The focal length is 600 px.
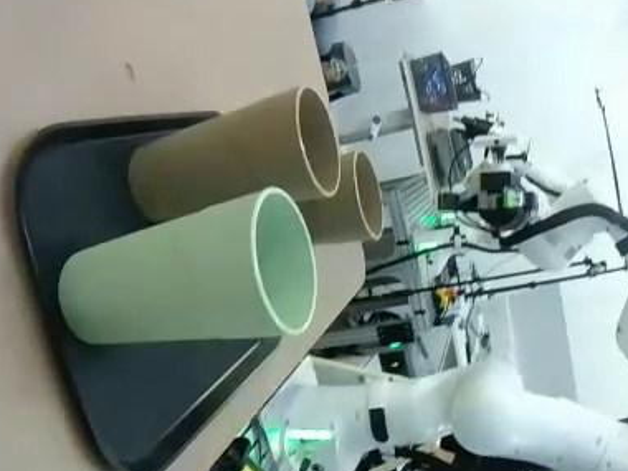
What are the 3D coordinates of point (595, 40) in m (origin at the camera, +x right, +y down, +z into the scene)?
(1.618, -1.174, 3.123)

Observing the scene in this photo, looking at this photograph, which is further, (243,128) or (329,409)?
(329,409)

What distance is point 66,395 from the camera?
36.8cm

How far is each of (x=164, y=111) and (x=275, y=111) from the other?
0.173m

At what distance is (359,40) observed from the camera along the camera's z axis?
11.198 ft

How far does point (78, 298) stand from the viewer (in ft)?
1.217

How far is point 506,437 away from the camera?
31.28 inches

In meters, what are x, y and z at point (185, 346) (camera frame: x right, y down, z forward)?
(-0.113, 0.095, 0.510)

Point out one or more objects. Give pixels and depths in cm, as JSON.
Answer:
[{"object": "mint cup", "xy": [185, 271], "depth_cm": 33.2}]

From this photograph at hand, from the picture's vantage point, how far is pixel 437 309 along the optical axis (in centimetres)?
256.3

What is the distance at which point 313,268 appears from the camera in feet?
1.277

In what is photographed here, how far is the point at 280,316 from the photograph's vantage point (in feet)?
1.191

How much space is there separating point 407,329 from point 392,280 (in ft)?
0.838

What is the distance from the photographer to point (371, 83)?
3435mm

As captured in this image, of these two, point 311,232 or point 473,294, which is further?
point 473,294

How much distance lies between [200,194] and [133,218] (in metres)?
0.062

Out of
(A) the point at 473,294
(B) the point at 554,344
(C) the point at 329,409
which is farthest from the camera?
(A) the point at 473,294

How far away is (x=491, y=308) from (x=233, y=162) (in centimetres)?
241.0
